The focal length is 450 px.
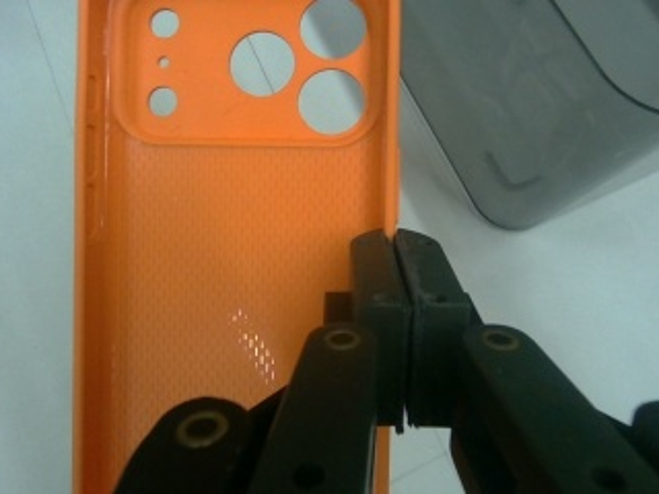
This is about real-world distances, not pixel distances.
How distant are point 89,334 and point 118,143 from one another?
0.041 meters

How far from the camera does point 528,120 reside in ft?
0.463

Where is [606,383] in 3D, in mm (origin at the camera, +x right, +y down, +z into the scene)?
(118, 58, 184)

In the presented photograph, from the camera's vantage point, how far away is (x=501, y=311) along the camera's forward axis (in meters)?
0.191

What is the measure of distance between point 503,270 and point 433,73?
9.1cm

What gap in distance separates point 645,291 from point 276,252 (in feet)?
0.601

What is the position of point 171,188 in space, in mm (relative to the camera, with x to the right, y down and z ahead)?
(-34, -13, 98)

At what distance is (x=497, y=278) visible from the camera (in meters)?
0.195

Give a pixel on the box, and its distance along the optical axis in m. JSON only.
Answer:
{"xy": [573, 101], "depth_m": 0.118}

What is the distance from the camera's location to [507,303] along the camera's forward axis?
0.630 feet

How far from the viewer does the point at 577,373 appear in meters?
0.185

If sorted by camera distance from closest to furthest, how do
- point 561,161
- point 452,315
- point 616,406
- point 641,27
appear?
point 452,315
point 561,161
point 616,406
point 641,27

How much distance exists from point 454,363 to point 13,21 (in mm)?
261

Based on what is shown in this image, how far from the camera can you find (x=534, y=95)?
133 mm

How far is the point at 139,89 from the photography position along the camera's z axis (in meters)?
0.099

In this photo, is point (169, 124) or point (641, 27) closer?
point (169, 124)

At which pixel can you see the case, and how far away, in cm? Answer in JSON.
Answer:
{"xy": [223, 225], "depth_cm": 9.8}

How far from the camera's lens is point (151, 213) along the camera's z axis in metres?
0.099
